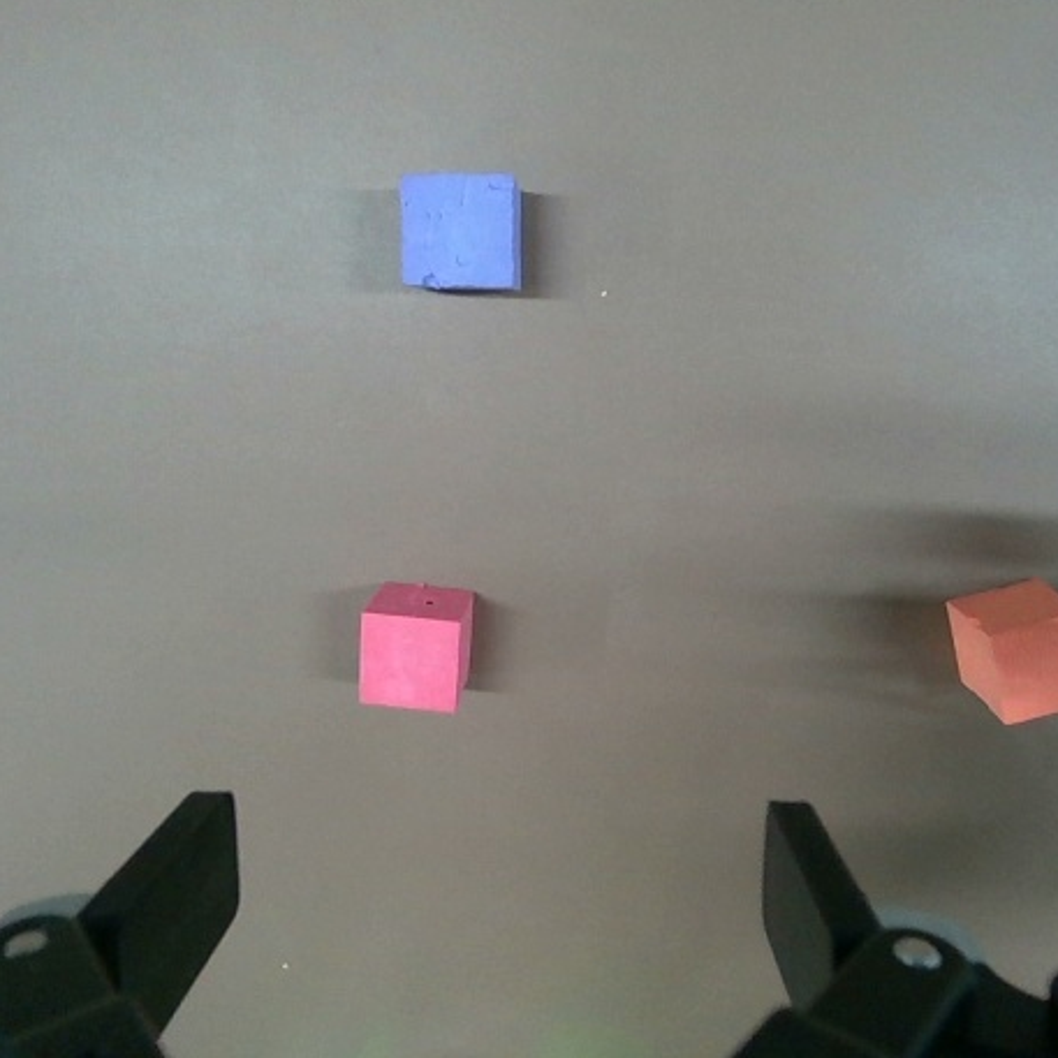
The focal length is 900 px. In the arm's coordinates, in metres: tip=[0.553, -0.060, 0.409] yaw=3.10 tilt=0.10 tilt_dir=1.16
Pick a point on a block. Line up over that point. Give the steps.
Block: at (461, 218)
Where the gripper would land: (564, 495)
Gap right in the image ≈ -0.052 m
Gap up in the image ≈ 0.162 m
Image right, in the arm's axes = (cos(yaw), sin(yaw)) = (cos(3.10), sin(3.10)) = (-0.999, 0.042)
Image up, in the arm's axes = (-sin(yaw), cos(yaw)) = (-0.042, -0.999)
Move = gap right × image right + gap up × image up = -0.052 × (-0.999, 0.042) + 0.162 × (-0.042, -0.999) = (0.045, -0.164) m
Target = tip + move = (0.553, -0.060) + (0.045, -0.164) = (0.598, -0.224) m
Length of the move = √(0.045² + (-0.164)²) = 0.170 m
Lined up already (within 0.02 m)? 0.170 ≥ 0.02, so no
